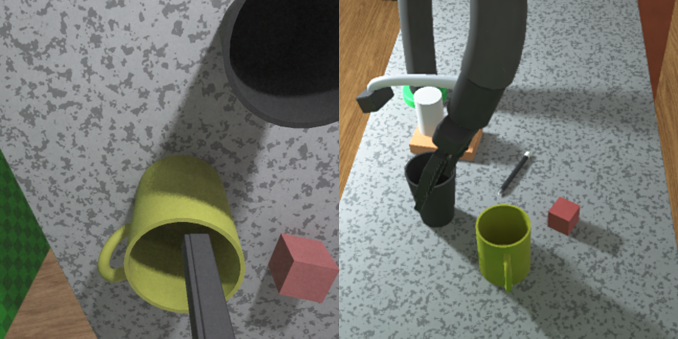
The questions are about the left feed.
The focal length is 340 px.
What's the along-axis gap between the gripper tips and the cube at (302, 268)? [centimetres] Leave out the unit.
7.2

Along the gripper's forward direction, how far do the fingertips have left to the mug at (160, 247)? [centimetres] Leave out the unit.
9.0

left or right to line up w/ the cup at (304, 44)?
right

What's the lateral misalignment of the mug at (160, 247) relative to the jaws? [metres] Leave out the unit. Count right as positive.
+0.041

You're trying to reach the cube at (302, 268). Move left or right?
right

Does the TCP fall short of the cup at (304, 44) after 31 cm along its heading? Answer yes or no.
no

